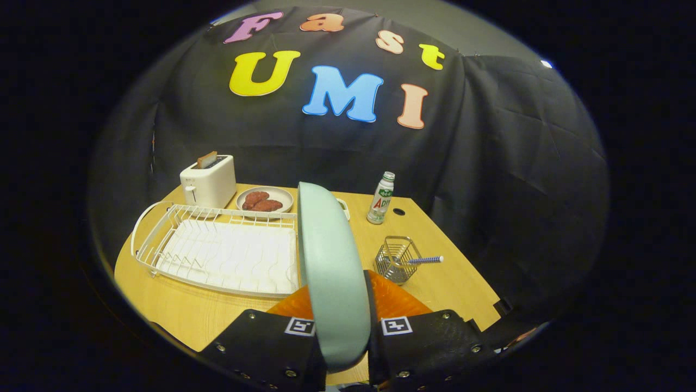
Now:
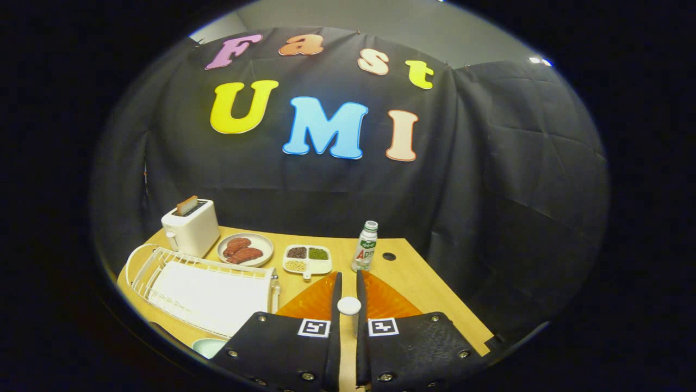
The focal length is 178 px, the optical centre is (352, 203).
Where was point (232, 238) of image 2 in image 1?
[250, 192]
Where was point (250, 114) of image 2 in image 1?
[272, 79]
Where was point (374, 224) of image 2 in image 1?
[391, 174]
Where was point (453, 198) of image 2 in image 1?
[456, 167]
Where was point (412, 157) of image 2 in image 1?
[420, 125]
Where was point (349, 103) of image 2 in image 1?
[367, 74]
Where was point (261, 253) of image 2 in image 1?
[281, 205]
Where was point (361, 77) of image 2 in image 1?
[378, 54]
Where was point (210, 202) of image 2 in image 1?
[229, 157]
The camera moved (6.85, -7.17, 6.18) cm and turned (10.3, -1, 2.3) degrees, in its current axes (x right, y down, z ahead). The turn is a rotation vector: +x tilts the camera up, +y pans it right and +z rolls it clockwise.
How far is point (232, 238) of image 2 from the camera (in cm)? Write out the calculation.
Match in image 1: (250, 192)
Lens distortion: too large to triangulate
Depth ≈ 52.1 cm
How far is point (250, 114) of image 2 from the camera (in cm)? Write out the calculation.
Match in image 1: (272, 79)
Lens distortion: too large to triangulate
Depth ≈ 58.4 cm
